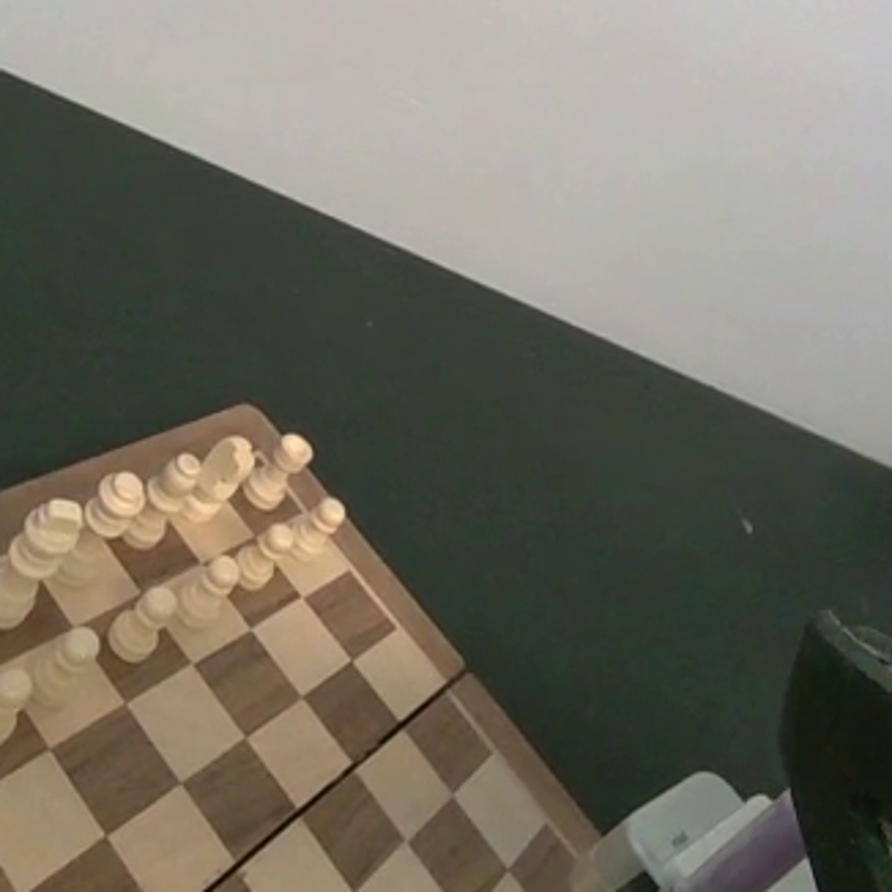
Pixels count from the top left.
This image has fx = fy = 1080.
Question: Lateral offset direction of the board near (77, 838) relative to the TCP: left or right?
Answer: Left.

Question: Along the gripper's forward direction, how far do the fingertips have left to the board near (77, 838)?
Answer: 133 mm.

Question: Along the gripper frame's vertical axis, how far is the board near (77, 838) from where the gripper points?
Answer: Down 192 mm.

